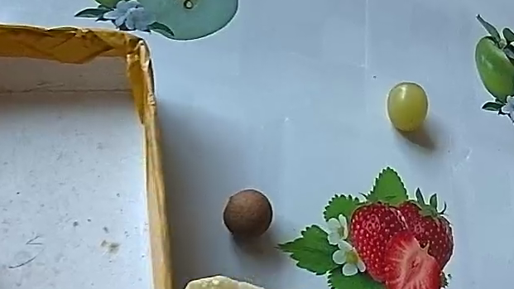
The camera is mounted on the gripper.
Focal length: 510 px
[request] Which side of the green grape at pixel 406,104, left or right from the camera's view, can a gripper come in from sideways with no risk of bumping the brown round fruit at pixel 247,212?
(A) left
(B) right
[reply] (B)
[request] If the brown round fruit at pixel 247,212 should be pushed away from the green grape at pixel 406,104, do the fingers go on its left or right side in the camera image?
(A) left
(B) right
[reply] (B)
